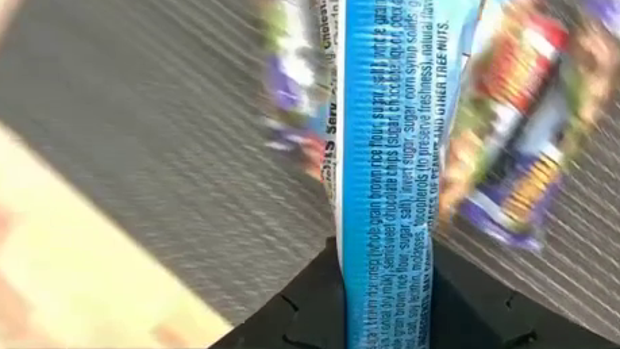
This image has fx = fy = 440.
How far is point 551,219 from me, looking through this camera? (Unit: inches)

8.6 in

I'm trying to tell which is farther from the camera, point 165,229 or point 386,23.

point 165,229

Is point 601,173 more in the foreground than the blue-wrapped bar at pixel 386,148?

no

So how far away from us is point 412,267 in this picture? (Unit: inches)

3.0 in

